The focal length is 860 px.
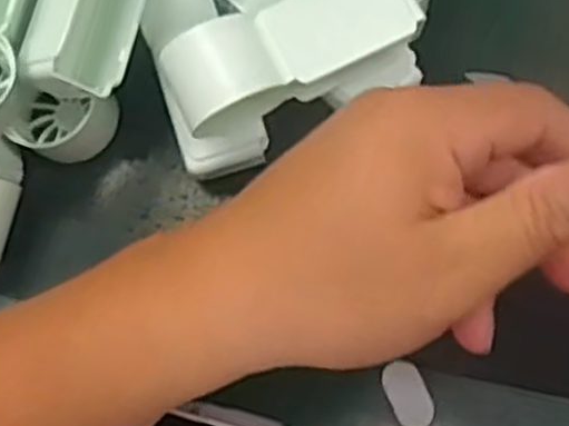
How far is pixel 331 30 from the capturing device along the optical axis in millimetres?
300

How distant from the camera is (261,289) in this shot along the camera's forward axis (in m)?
0.228

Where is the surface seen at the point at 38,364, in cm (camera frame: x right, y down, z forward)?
(-7.2, 4.4, 26.2)

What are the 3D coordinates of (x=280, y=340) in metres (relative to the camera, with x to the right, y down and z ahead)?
(-0.001, 0.034, 0.233)

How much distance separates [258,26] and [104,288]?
108mm

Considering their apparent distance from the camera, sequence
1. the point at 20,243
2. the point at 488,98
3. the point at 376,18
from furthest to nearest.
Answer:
the point at 20,243 > the point at 376,18 > the point at 488,98

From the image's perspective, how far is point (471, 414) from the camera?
329 millimetres

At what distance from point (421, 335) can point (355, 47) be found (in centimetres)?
11.5

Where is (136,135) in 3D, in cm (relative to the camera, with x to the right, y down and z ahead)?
(-6.2, -3.3, 36.3)

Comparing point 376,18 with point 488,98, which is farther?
point 376,18

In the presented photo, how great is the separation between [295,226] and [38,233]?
0.539 ft

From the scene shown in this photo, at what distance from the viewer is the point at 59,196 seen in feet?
1.177

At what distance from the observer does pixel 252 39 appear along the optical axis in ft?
0.984

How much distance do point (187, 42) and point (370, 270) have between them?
117 millimetres

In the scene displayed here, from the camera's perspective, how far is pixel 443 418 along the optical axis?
12.91 inches

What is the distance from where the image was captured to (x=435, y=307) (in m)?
0.227

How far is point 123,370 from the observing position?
247 mm

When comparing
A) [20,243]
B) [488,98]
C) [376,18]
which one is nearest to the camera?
[488,98]

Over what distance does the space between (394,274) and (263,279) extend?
34 mm

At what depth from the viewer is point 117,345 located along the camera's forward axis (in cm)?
24.7

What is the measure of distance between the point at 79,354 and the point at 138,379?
2.2 cm

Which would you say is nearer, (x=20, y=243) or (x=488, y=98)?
(x=488, y=98)
